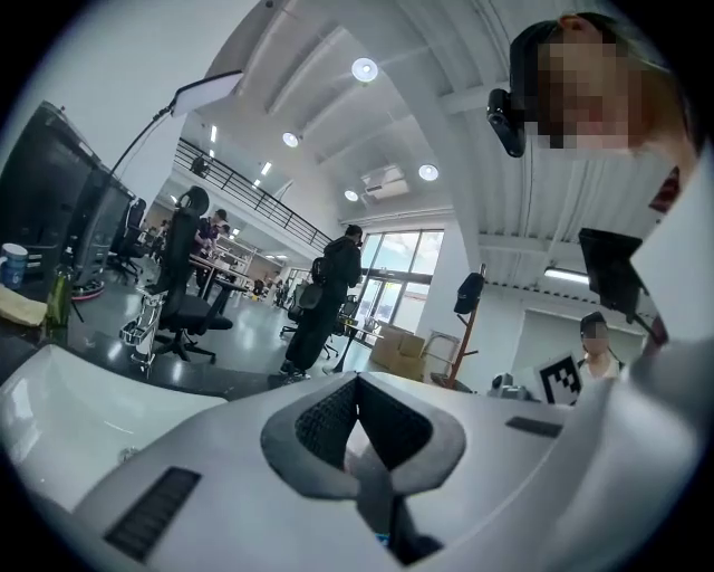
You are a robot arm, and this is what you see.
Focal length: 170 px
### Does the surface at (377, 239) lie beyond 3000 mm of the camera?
Yes.

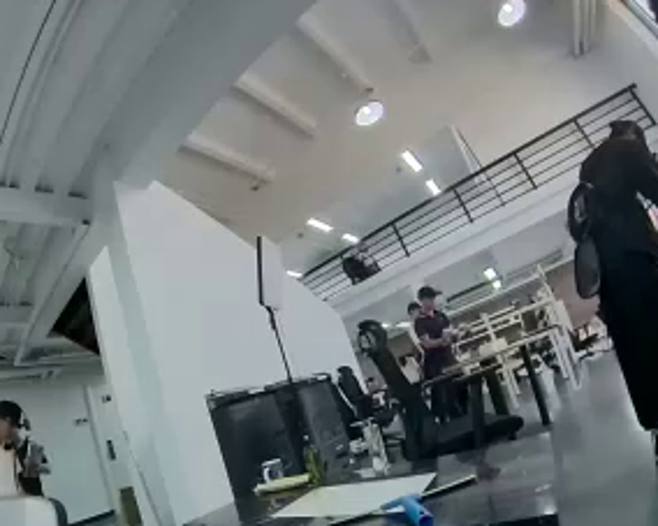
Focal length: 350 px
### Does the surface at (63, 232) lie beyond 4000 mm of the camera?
No.

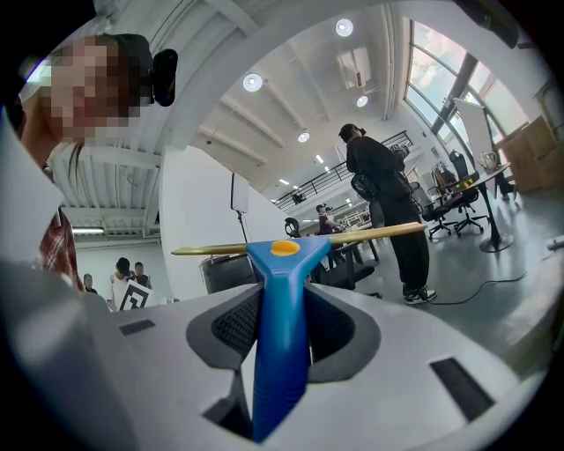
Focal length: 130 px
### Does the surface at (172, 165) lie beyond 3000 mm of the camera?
No.

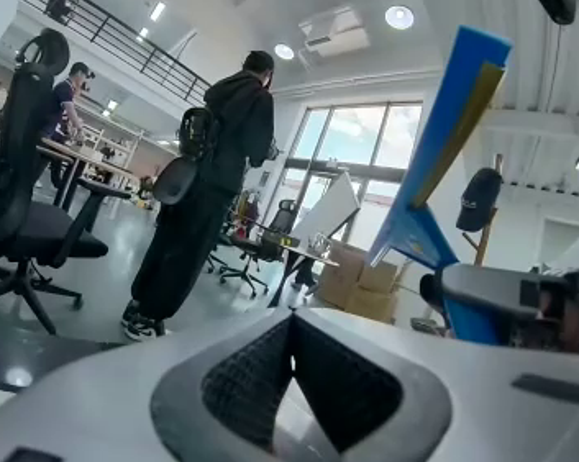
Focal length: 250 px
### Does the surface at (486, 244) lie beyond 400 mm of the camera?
Yes.

